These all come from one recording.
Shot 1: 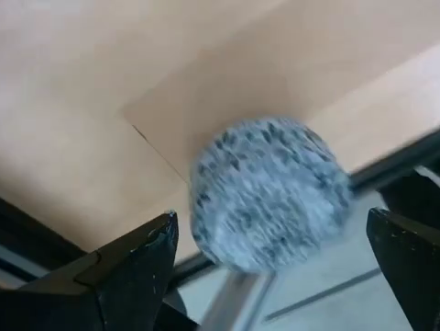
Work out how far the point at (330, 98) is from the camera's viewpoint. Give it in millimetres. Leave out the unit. 122
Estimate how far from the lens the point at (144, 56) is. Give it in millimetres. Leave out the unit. 107
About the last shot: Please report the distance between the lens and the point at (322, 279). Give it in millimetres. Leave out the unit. 203
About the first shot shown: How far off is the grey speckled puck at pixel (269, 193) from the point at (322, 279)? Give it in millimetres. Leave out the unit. 141
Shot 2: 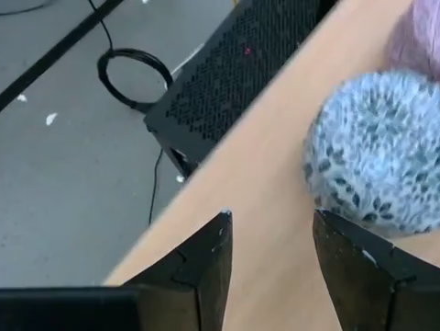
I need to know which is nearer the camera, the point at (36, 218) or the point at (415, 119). point at (415, 119)
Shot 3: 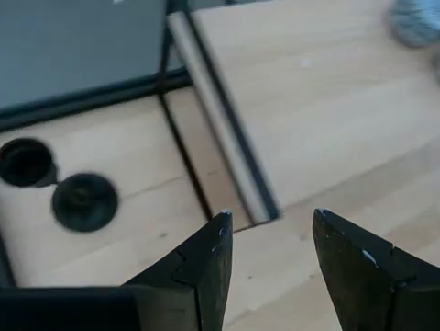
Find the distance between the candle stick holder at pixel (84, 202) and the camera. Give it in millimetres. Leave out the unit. 339
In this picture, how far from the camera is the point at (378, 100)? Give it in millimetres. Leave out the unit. 293
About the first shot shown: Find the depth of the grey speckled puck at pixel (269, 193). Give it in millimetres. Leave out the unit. 96
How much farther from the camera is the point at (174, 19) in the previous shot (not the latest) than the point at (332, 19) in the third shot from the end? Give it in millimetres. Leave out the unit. 1233
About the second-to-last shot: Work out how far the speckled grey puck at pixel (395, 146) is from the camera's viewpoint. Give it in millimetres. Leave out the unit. 91
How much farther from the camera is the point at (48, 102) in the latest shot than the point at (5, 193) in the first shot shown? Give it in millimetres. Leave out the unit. 220
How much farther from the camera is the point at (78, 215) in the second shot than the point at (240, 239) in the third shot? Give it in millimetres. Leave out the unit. 749
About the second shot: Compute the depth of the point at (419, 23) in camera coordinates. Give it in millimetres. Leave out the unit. 108
